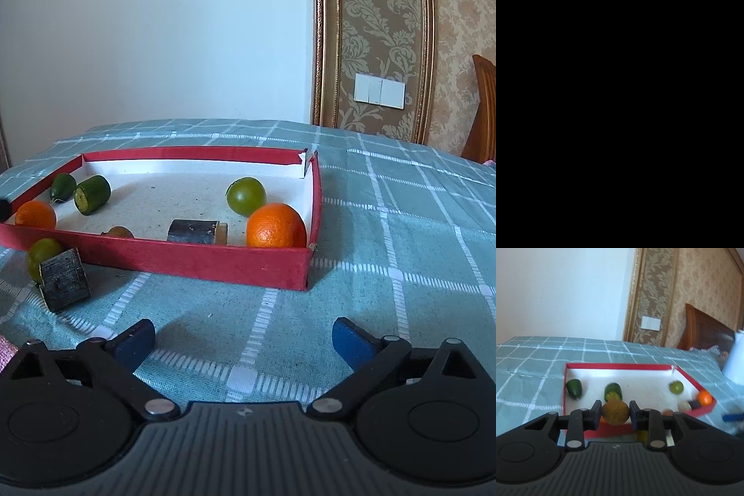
Tell which is farther away: the tray seen at (190, 262) or the point at (111, 28).
the point at (111, 28)
Tell me the distance from the viewpoint to the green fruit seen at (41, 256).
16.9 centimetres
Is the distance from the camera to the point at (405, 307) greater than the distance to the point at (177, 171)?
no
The dark cut block seen at (64, 279) — depth?
15.5 centimetres
